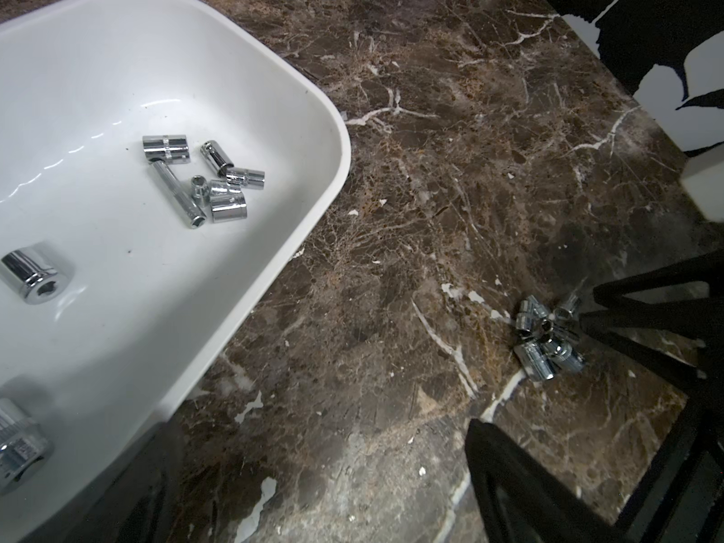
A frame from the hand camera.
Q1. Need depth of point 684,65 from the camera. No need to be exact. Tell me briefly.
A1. Its depth is about 48 centimeters.

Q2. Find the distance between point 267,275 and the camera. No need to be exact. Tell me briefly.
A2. Estimated at 12 centimeters.

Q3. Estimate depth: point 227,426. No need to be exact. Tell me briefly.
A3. About 16 centimeters.

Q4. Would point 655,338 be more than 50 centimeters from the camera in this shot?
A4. no

